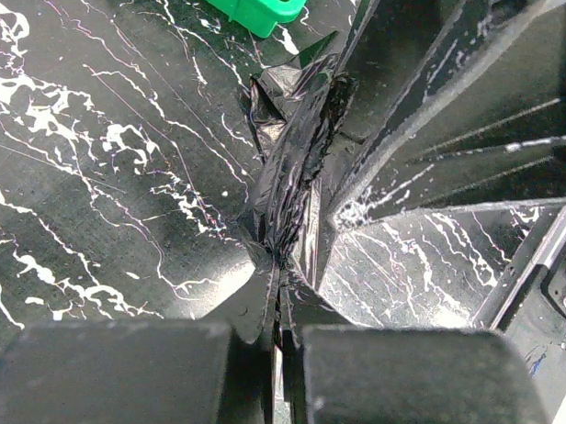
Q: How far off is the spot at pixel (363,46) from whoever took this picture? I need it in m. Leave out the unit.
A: 0.117
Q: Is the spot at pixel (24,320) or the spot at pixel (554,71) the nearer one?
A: spot at pixel (554,71)
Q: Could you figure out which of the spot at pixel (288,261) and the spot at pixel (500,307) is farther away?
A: spot at pixel (500,307)
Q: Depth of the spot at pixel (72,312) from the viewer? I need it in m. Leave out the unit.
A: 0.270
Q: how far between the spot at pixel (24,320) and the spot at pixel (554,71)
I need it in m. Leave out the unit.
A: 0.328
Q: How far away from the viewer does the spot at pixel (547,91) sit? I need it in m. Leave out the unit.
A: 0.083
